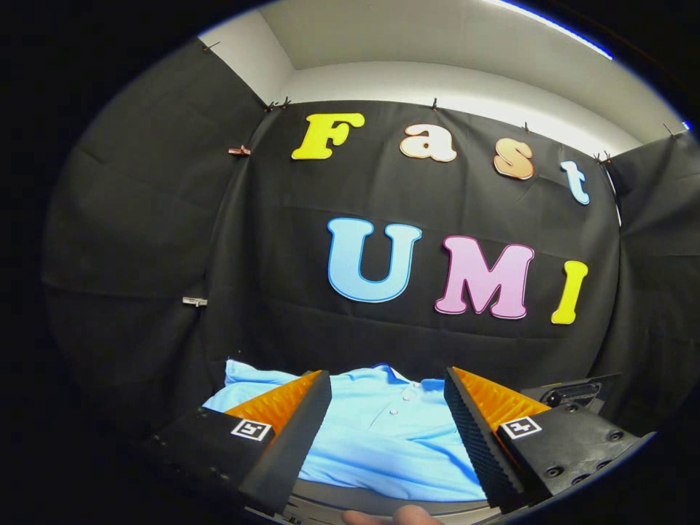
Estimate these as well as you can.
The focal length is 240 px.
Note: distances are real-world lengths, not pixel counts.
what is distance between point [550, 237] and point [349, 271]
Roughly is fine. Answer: approximately 816 millimetres
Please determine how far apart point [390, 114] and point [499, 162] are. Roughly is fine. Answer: approximately 539 millimetres
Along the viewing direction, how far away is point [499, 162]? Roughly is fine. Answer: approximately 772 millimetres
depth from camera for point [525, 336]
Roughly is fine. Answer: approximately 685 millimetres
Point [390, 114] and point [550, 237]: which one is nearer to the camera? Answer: point [550, 237]
